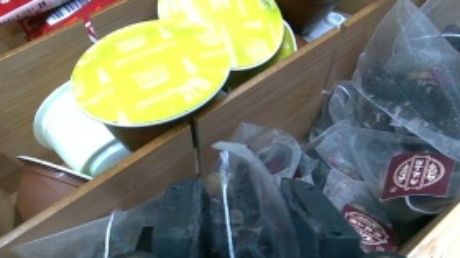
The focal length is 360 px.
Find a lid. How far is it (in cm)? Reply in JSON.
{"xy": [151, 73], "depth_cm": 11.2}
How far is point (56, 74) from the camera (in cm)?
14.4
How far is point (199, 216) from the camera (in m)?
0.078
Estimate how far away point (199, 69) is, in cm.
11.2
